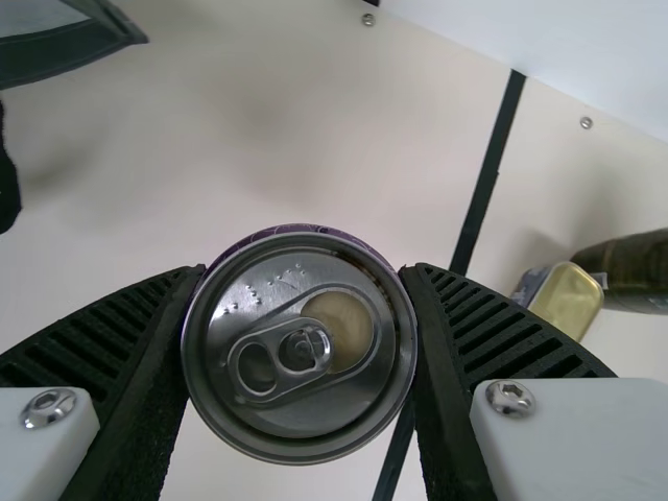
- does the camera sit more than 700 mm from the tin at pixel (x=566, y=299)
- no
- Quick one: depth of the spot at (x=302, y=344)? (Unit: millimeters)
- It's about 94 mm away.
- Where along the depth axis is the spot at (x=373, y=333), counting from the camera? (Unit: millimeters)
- 97 mm from the camera.
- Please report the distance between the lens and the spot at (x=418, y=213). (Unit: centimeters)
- About 39.6 cm.
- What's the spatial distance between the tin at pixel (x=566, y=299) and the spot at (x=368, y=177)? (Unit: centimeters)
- Around 20.7 cm, point to point.
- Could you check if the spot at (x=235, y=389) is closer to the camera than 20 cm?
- yes
